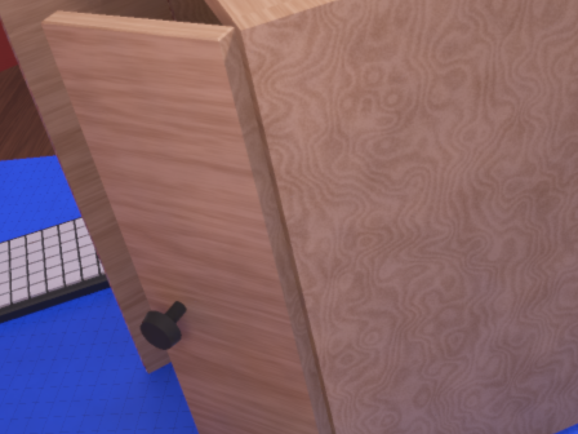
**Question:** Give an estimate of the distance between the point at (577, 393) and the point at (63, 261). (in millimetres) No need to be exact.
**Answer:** 553 mm

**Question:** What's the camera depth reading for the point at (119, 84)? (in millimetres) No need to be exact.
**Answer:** Close to 460 mm.

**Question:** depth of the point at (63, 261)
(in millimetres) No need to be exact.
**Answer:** It's 945 mm away.

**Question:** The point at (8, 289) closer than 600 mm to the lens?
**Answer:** No.

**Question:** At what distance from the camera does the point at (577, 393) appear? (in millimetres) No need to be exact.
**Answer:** Close to 660 mm.

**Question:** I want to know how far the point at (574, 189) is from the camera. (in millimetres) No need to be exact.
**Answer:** It's about 539 mm away.

